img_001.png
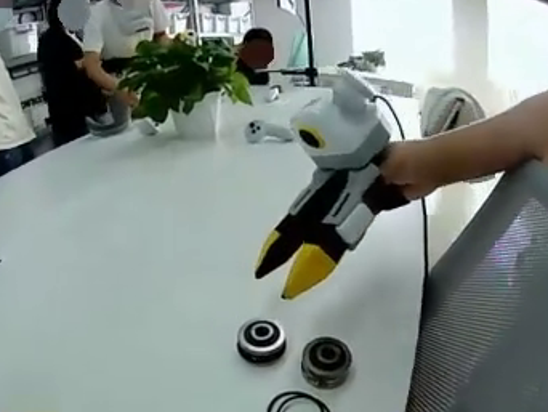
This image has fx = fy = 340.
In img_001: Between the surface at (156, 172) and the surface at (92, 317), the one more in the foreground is the surface at (92, 317).
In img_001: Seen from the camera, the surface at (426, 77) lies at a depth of 4651 mm.
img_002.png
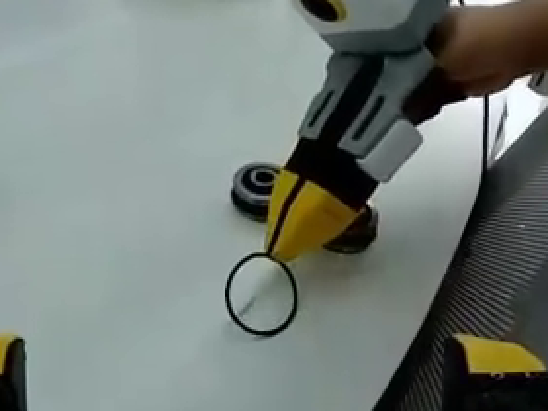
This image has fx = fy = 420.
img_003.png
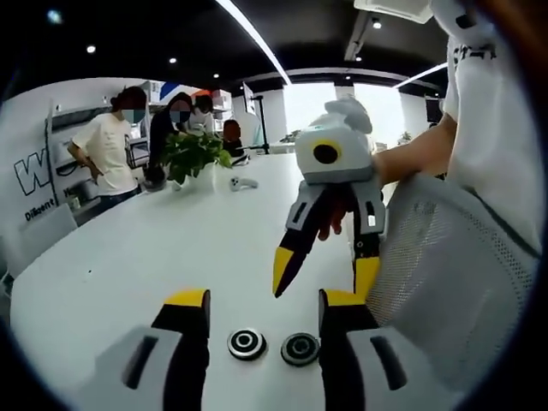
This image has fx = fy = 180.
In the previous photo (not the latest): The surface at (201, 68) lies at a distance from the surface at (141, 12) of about 300 mm.
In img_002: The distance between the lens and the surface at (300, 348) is 208 mm.
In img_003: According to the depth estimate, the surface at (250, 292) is 261 mm from the camera.
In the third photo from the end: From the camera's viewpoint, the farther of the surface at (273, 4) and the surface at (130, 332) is the surface at (273, 4).
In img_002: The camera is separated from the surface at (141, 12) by 651 mm.
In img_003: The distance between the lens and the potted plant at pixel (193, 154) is 727 mm.
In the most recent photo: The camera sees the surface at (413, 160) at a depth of 210 mm.
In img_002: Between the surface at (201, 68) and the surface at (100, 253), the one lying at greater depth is the surface at (201, 68).
